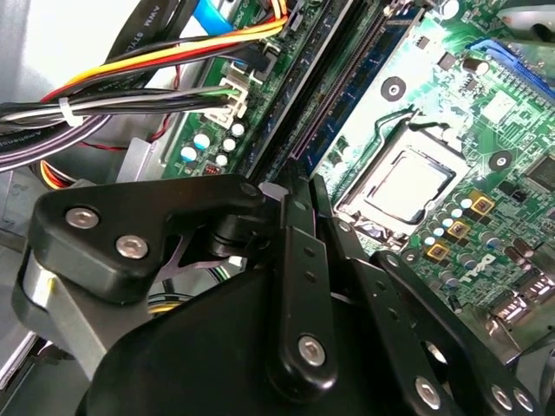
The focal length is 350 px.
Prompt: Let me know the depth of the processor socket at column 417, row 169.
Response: 180 mm

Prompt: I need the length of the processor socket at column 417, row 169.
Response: 66 mm

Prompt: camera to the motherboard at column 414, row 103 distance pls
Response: 166 mm

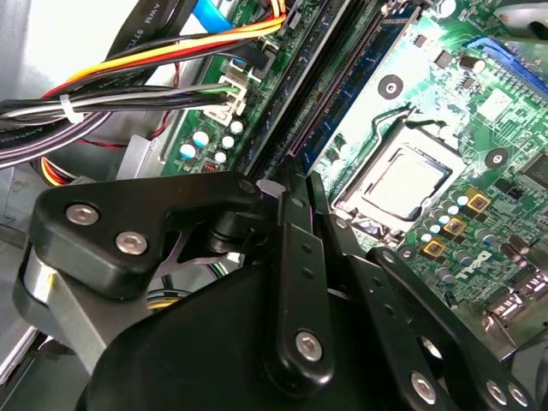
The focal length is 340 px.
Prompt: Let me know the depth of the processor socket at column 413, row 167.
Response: 179 mm

